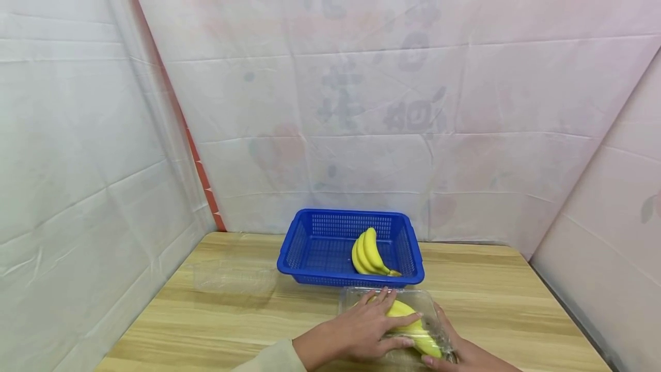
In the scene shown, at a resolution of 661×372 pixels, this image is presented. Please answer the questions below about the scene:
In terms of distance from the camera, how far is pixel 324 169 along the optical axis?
681 mm

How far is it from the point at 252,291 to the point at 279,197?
298 mm

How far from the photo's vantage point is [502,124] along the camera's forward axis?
54.8 centimetres

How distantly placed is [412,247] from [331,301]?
25.3 cm

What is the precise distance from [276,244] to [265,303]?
215 millimetres

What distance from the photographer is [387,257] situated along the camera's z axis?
722 millimetres

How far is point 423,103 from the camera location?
0.538 metres

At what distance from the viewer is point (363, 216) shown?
30.02 inches

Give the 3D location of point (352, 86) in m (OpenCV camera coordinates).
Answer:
(0.060, -0.248, 0.532)

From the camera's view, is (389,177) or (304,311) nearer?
(304,311)

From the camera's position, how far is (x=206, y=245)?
0.772 metres

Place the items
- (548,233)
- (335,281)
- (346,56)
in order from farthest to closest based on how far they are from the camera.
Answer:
(548,233) → (335,281) → (346,56)

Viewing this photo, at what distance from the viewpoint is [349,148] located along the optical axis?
631 mm

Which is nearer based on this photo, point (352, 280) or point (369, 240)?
point (352, 280)

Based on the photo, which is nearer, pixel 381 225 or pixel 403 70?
pixel 403 70

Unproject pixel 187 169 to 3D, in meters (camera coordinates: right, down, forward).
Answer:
(-0.402, -0.056, 0.698)

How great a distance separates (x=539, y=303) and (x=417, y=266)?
1.003ft

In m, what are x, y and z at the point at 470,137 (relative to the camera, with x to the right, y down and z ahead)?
(0.349, -0.129, 0.574)

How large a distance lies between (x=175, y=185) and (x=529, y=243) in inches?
39.62

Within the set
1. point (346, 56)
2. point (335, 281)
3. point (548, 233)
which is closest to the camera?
point (346, 56)

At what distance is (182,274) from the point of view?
2.212ft

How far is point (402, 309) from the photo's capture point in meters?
0.509

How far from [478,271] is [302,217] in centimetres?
51.4
